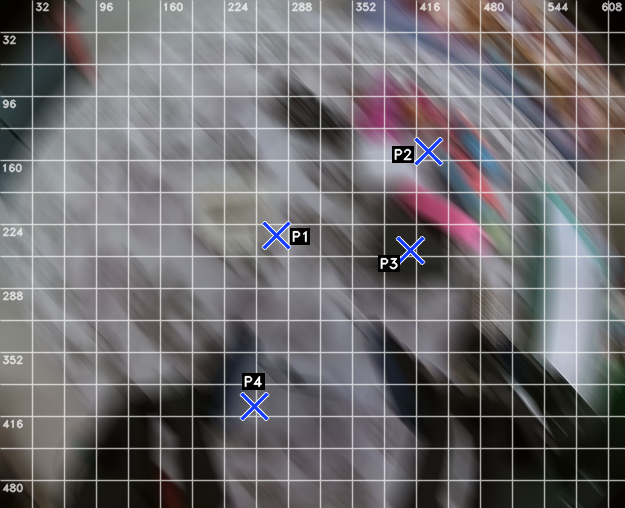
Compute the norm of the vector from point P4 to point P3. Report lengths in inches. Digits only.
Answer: 5.5
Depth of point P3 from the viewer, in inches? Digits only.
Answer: 5.4
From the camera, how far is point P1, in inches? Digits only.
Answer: 6.2
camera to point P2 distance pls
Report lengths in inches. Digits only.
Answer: 7.3
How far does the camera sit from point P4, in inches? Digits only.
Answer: 5.3
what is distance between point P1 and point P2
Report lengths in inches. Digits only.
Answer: 6.4
